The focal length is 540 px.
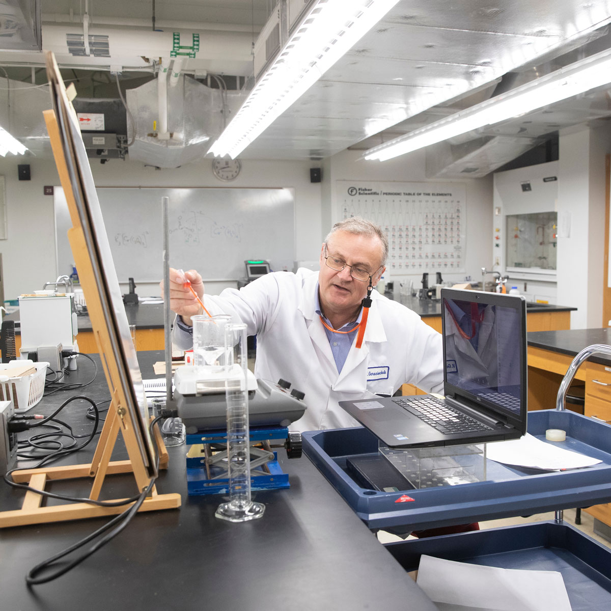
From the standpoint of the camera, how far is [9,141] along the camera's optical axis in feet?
13.9

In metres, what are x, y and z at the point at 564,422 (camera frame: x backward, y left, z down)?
(-1.39, -0.67, 0.30)

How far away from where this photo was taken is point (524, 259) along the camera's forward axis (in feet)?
21.5

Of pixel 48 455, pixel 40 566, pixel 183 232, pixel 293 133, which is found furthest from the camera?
pixel 183 232

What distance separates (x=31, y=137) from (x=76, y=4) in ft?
3.74

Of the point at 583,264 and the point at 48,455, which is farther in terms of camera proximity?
the point at 583,264

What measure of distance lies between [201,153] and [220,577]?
4852 mm

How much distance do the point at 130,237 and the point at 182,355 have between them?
14.5 ft

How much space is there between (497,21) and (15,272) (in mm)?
5614

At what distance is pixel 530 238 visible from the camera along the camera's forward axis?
6453 millimetres

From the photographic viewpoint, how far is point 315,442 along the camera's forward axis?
1.29m

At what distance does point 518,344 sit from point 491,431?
0.18m

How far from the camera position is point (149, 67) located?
13.9 ft

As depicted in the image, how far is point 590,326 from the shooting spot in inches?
217

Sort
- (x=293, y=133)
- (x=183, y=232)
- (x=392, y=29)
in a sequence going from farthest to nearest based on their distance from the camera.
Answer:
1. (x=183, y=232)
2. (x=293, y=133)
3. (x=392, y=29)

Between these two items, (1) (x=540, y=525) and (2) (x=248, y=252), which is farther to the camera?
(2) (x=248, y=252)

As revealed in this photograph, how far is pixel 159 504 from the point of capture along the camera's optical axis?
93 cm

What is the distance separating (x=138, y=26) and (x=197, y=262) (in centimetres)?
271

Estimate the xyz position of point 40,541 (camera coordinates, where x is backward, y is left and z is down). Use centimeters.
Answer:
(-85, 42, 37)

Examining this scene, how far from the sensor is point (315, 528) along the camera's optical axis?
88 cm

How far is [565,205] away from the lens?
561cm

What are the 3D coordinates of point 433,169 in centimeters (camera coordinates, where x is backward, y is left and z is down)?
(-675, -160, -171)

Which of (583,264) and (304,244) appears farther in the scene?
(304,244)
